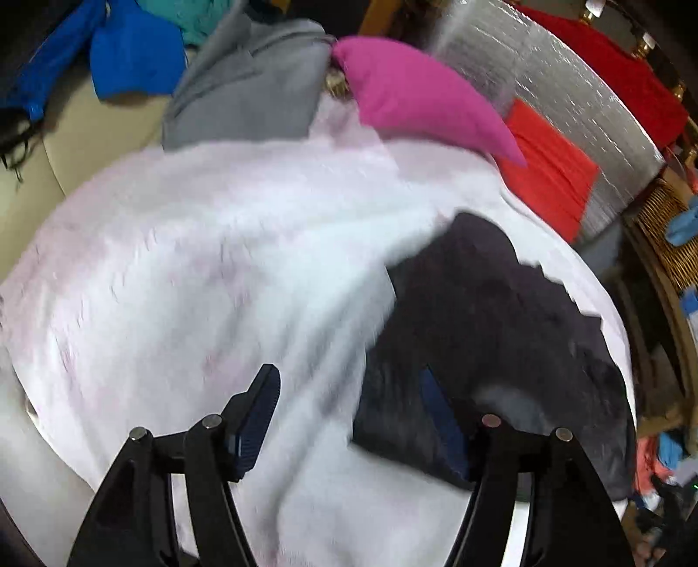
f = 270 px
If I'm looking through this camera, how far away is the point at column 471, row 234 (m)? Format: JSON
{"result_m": 0.293}
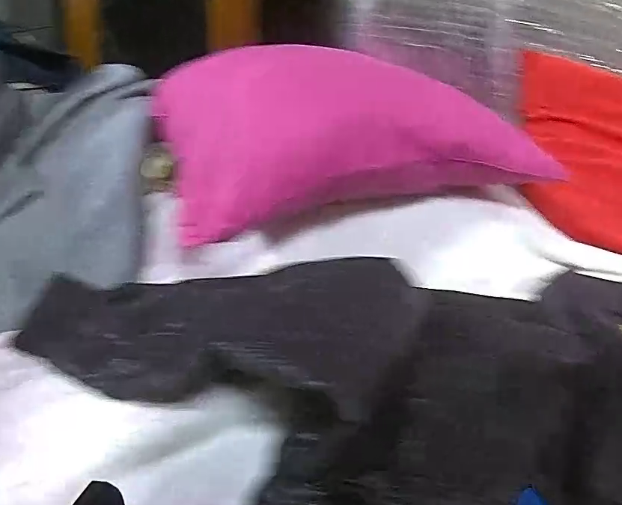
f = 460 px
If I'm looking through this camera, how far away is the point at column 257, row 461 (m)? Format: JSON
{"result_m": 0.247}
